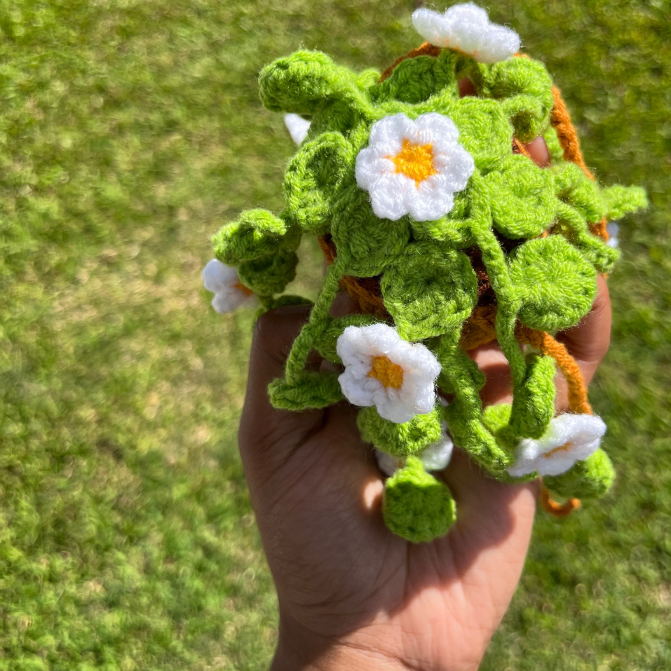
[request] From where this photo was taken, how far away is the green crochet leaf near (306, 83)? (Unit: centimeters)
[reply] roughly 29 centimetres
